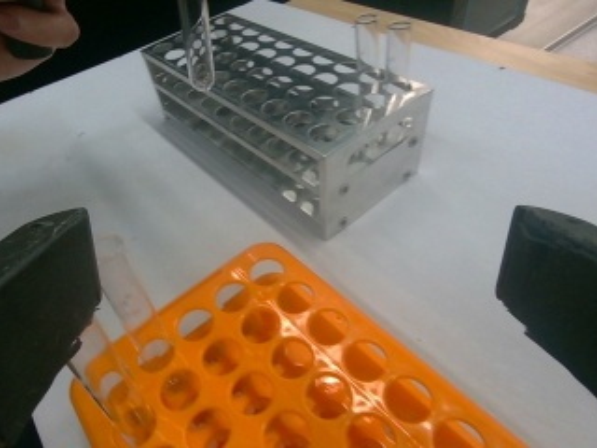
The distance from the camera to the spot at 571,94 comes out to 15.3 inches.
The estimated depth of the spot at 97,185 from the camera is 13.6 inches.
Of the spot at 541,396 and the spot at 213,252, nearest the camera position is the spot at 541,396.
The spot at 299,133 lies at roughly 9.9 inches from the camera.
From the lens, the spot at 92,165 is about 14.5 inches away.
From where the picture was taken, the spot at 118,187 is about 13.5 inches away.
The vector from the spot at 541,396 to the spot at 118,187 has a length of 13.0 inches.
